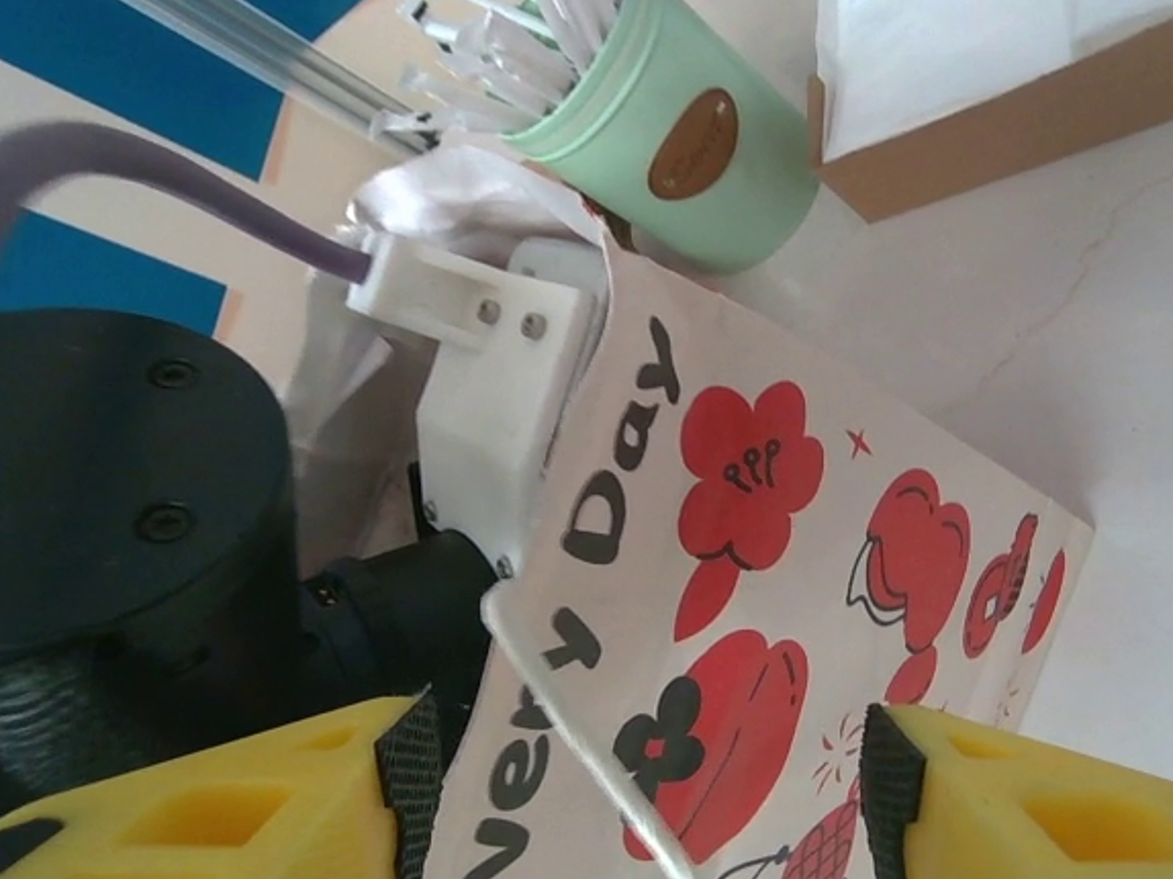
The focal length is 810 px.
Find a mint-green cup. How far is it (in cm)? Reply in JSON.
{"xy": [673, 133], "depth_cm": 37.9}
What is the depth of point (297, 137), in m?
0.802
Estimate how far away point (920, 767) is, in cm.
7.7
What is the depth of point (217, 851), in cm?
6.0
